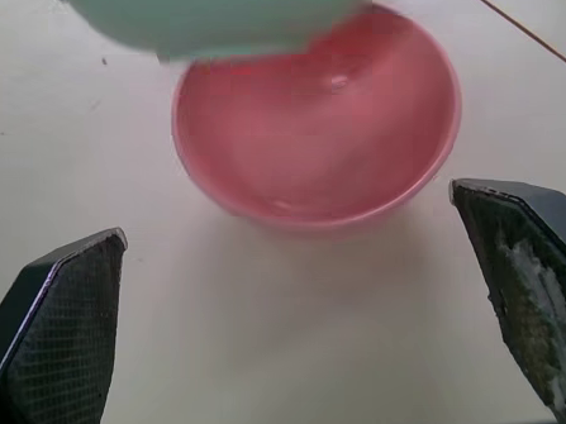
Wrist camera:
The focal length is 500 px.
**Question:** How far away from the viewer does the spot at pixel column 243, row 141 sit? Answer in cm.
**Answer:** 25.1 centimetres.

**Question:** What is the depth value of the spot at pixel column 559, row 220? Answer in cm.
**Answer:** 7.4 centimetres.

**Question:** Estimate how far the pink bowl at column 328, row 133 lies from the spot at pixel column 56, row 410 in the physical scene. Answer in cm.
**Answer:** 21.2 centimetres.

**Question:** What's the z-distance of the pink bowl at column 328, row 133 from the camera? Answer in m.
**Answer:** 0.260 metres.

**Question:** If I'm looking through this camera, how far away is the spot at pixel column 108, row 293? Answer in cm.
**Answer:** 9.0 centimetres.

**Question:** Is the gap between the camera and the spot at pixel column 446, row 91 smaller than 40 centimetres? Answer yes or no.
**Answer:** Yes.

